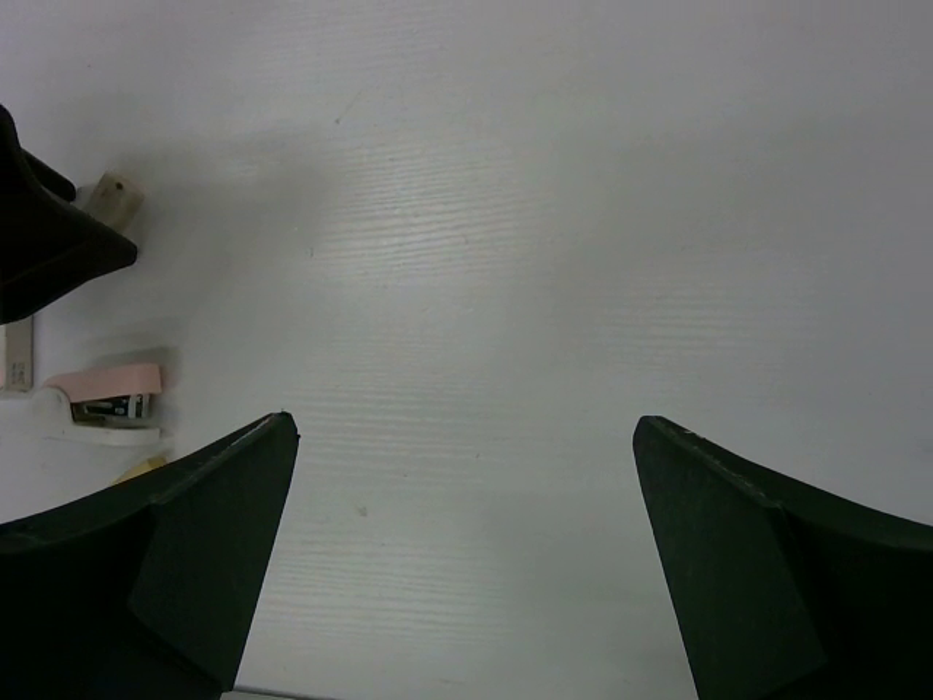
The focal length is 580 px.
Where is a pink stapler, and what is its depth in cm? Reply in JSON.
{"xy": [98, 407], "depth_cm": 28.9}
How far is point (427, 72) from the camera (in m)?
0.279
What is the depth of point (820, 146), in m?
0.240
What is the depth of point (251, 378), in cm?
29.2
